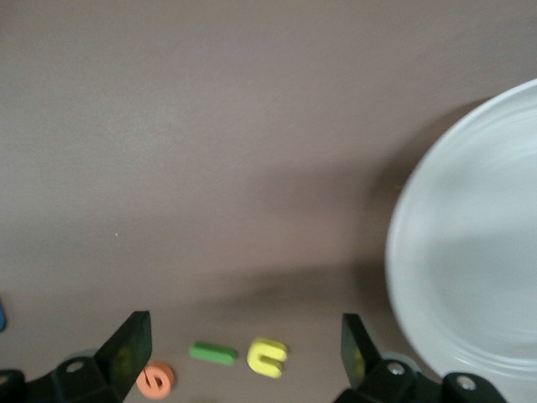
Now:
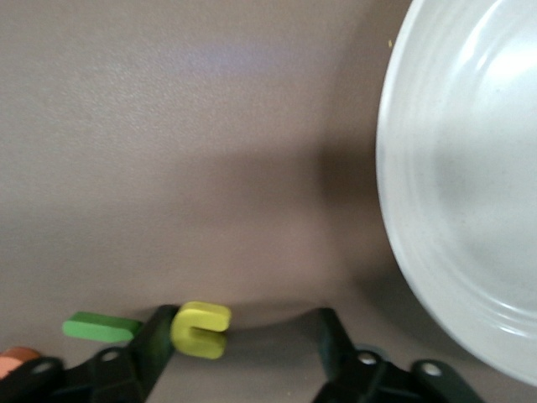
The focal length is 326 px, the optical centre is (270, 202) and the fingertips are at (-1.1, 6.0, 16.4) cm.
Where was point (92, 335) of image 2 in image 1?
[208, 358]
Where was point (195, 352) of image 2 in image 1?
[264, 371]
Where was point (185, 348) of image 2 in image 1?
[259, 368]
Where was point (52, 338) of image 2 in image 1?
[181, 358]
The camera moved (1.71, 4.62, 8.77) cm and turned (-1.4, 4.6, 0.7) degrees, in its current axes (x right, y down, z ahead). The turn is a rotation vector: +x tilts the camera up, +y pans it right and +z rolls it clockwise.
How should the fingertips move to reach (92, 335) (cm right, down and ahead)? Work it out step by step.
Same point in image 1: (208, 358)
Lens distortion: small
With the camera's turn undone = (208, 358) rotated by (1.4, -4.6, -0.7) degrees = (183, 352)
Parallax in x = 183 - 92 = 91 px
Pixels from centre = 183 - 270 = -87 px
Depth = (focal length * move right - pixels from centre * move ahead) / parallax = (326 * 1.71 - (-87) * 8.77) / 91 = (557.46 - (-762.99)) / 91 = 1320.45 / 91 = 14.5 cm
Right of the camera = (x - centre x) * depth / focal length = (92 - 270) * 14.5 / 326 = -7.9 cm
Down from the camera = (y - centre y) * depth / focal length = (335 - 202) * 14.5 / 326 = 5.9 cm
From the fingertips = (right, down, depth) - fingertips = (-7.9, 5.9, 14.5) - (-1.1, 6.0, 16.4) = (-6.8, -0.1, -1.9) cm
Between the fingers? no
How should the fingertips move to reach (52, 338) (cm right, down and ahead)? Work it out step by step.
Same point in image 1: (181, 358)
Lens distortion: small
With the camera's turn undone = (181, 358) rotated by (1.4, -4.6, -0.7) degrees = (155, 353)
Parallax in x = 155 - 52 = 103 px
Pixels from centre = 155 - 270 = -115 px
Depth = (focal length * move right - pixels from centre * move ahead) / parallax = (326 * 1.71 - (-115) * 8.77) / 103 = (557.46 - (-1008.55)) / 103 = 1566.01 / 103 = 15.2 cm
Right of the camera = (x - centre x) * depth / focal length = (52 - 270) * 15.2 / 326 = -10.2 cm
Down from the camera = (y - centre y) * depth / focal length = (338 - 202) * 15.2 / 326 = 6.3 cm
From the fingertips = (right, down, depth) - fingertips = (-10.2, 6.3, 15.2) - (-1.1, 6.0, 16.4) = (-9.1, 0.3, -1.2) cm
Between the fingers? no
